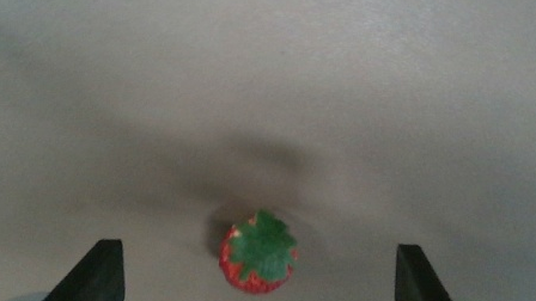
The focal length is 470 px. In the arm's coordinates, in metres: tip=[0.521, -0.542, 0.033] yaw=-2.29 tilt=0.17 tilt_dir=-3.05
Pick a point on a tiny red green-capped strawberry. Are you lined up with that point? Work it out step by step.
Tiny red green-capped strawberry: at (259, 252)
Spot straight below the gripper: (258, 247)
Offset right in the image ≈ 0.000 m
Offset up in the image ≈ -0.001 m
Image right, in the arm's axes = (cos(yaw), sin(yaw)) = (cos(-2.29), sin(-2.29)) = (-0.659, -0.752)
Image up, in the arm's axes = (-sin(yaw), cos(yaw)) = (0.752, -0.659)
Move = offset right × image right + offset up × image up = 0.000 × (-0.659, -0.752) + (-0.001) × (0.752, -0.659) = (-0.001, 0.001) m
Goal = tip + move = (0.521, -0.542) + (-0.001, 0.001) = (0.520, -0.541) m
Length of the move = √((-0.001)² + 0.001²) = 0.001 m
Lined up (within 0.02 m)? 0.001 < 0.02, so yes
